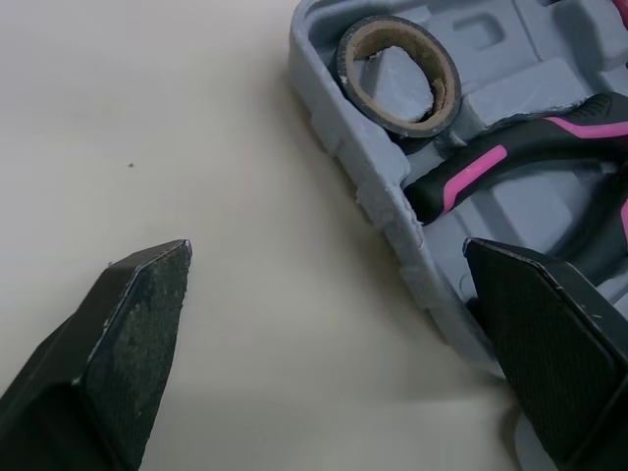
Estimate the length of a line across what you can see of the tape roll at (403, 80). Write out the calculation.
Real span ≈ 3.9 cm
Edge pixels: (350, 27), (448, 125)
Span in the image = √((448 − 350)² + (125 − 27)²) = 139 px
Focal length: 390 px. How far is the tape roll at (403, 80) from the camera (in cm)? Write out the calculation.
Depth = focal length × real span ÷ span in the image = 390 × 3.9 ÷ 139 = 10.9 cm
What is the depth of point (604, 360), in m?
0.06
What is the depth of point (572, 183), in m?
0.13
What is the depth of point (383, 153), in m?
0.10
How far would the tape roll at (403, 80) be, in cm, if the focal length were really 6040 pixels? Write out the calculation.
Depth = focal length × real span ÷ span in the image = 6040 × 3.9 ÷ 139 = 169.5 cm
